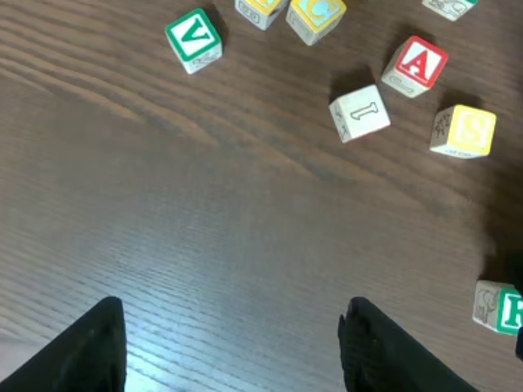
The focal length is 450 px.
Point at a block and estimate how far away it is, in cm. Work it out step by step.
Position in the image: (464, 129)
Endpoints: (458, 156), (468, 106)
Span in pixels = √((468 − 458)² + (156 − 106)²) = 51 px
Real span ≈ 3.5 cm
Depth = focal length × real span ÷ span in pixels = 450 × 3.5 ÷ 51 = 30.9 cm
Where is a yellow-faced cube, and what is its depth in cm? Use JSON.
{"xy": [316, 11], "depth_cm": 31.4}
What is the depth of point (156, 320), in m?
0.330
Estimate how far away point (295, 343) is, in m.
0.328
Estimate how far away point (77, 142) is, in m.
0.339
